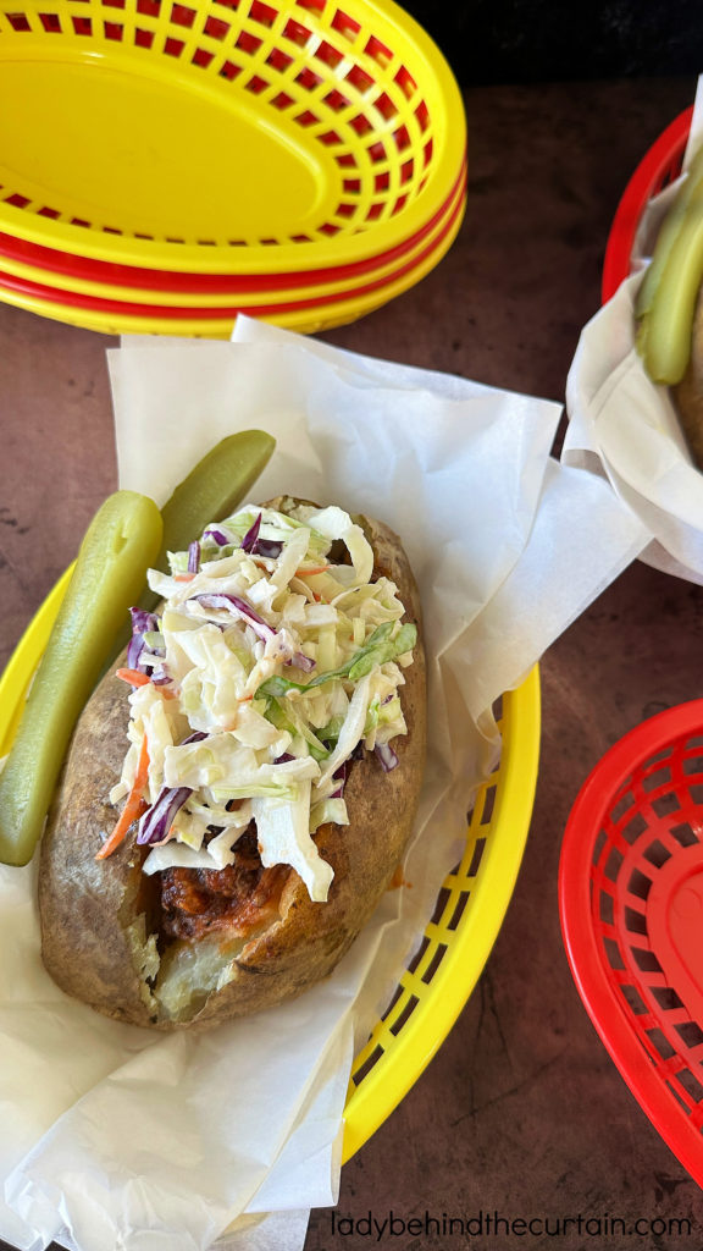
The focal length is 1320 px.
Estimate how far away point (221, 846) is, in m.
0.316
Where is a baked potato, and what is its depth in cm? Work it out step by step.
Location: (253, 887)
Edges: (121, 1019), (388, 530)
Size in pixels = √((388 − 121)² + (1019 − 530)²) = 557 px
Real size ≈ 13.8 cm
Distance from the camera = focal length × real size / size in pixels = 1320 × 13.8 / 557 = 32.7 cm
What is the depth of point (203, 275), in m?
0.382
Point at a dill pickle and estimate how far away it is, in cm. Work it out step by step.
Location: (210, 492)
Edges: (139, 605), (260, 430)
Size in pixels = √((260 − 139)² + (605 − 430)²) = 213 px
Real size ≈ 6.0 cm
Distance from the camera = focal length × real size / size in pixels = 1320 × 6.0 / 213 = 37.2 cm
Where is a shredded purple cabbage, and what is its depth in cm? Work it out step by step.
Location: (239, 610)
Edges: (194, 595), (275, 632)
Size in pixels = √((275 − 194)² + (632 − 595)²) = 89 px
Real size ≈ 2.2 cm
Distance from the camera = focal length × real size / size in pixels = 1320 × 2.2 / 89 = 32.6 cm
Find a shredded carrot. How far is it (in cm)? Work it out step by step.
Location: (131, 804)
Edges: (105, 858), (145, 734)
Size in pixels = √((145 − 105)² + (858 − 734)²) = 130 px
Real size ≈ 3.1 cm
Distance from the camera = focal length × real size / size in pixels = 1320 × 3.1 / 130 = 31.5 cm
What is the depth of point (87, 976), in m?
0.330
